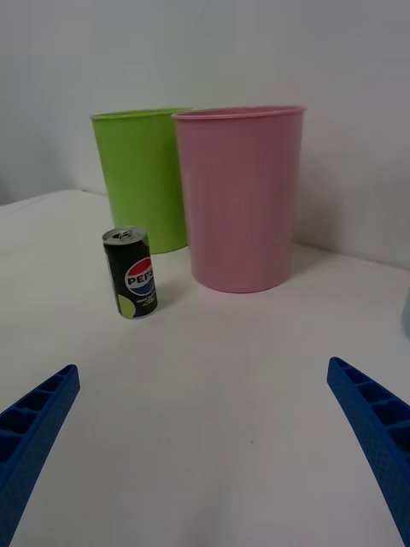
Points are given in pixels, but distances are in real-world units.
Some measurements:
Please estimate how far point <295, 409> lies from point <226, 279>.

Roughly 20.1 centimetres.

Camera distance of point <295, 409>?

Roughly 28.5 centimetres.

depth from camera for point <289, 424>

Roughly 27.3 centimetres.

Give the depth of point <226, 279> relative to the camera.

Roughly 44.7 centimetres.

